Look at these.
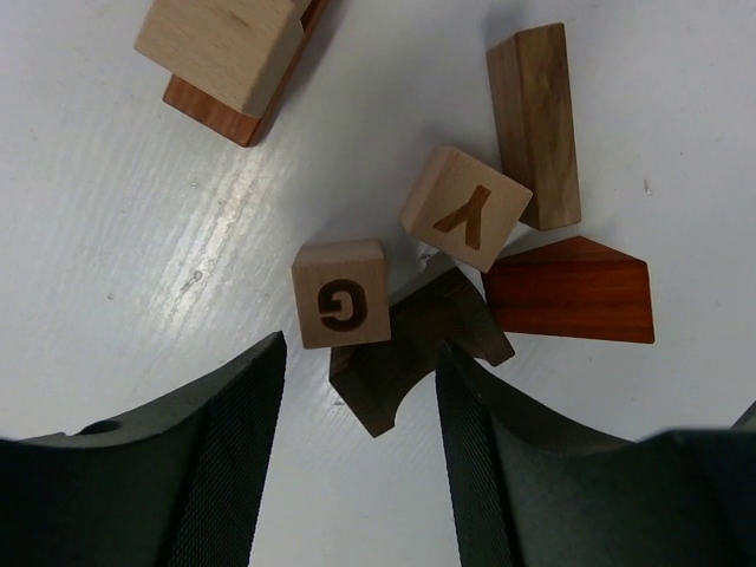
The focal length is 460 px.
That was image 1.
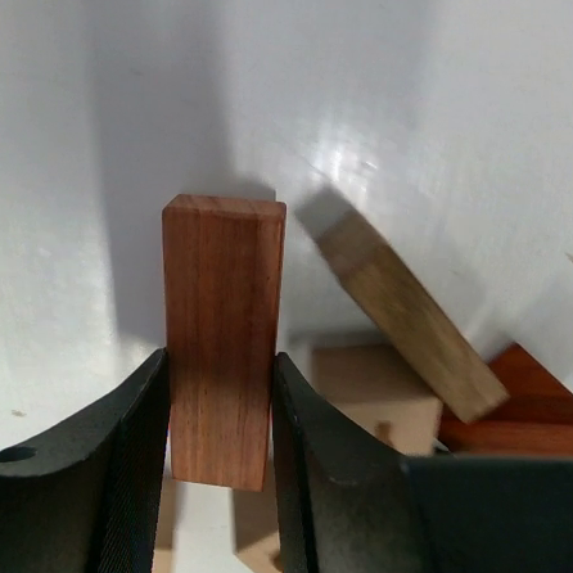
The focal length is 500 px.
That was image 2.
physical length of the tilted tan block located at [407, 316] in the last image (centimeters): 6.5
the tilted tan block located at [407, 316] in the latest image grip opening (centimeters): 1.4
